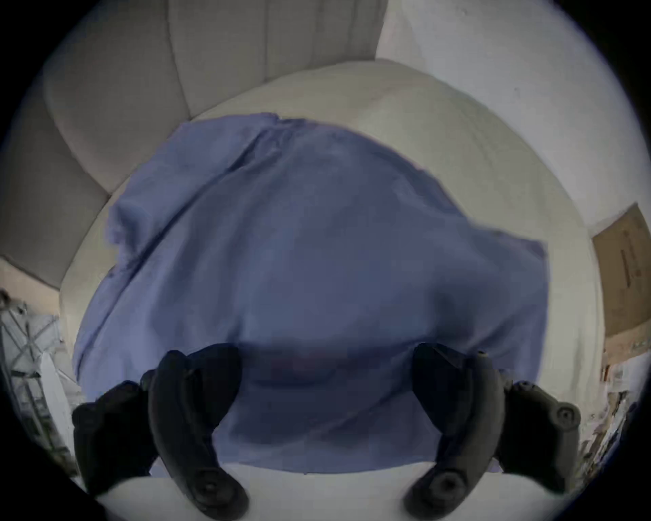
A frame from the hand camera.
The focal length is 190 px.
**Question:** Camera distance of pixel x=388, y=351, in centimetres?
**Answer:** 9.8 cm.

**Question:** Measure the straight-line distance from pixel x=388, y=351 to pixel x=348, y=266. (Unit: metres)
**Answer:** 0.055 m.

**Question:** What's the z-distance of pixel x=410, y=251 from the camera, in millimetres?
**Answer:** 112 mm.

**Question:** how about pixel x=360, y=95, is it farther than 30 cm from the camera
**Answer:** Nope.

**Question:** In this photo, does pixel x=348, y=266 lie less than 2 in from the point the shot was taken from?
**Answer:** Nope.

